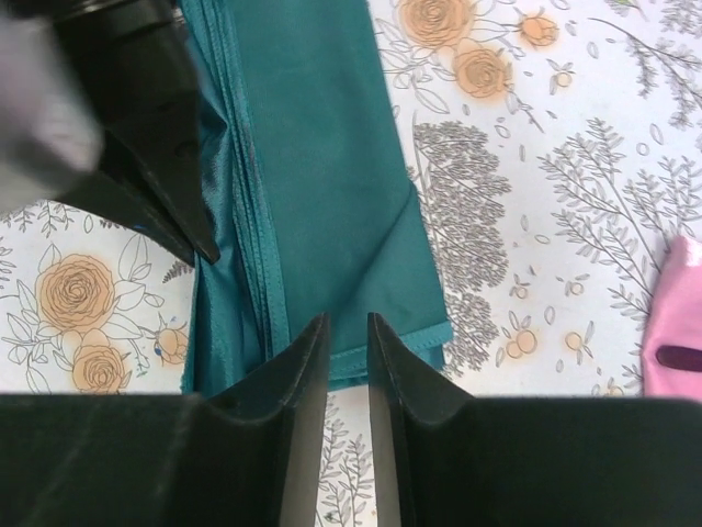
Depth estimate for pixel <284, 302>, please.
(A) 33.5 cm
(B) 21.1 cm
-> (B)
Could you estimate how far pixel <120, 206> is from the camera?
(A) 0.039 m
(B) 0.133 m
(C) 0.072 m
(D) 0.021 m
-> (B)
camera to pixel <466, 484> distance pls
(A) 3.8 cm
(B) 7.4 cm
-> (A)
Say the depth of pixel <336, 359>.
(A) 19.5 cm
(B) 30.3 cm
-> (A)
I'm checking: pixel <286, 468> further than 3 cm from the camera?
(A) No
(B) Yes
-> (B)
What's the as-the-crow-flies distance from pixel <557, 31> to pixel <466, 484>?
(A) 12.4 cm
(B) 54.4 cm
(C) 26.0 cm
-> (C)
